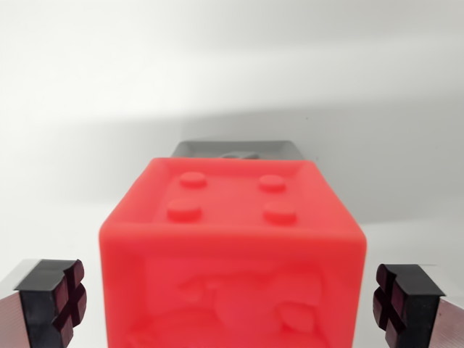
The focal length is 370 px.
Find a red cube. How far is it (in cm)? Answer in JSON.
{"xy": [228, 253], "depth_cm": 7.7}
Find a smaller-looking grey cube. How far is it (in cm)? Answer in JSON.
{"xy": [247, 150], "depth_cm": 17.0}
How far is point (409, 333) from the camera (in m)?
0.092
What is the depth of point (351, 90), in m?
0.168
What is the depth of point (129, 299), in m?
0.078
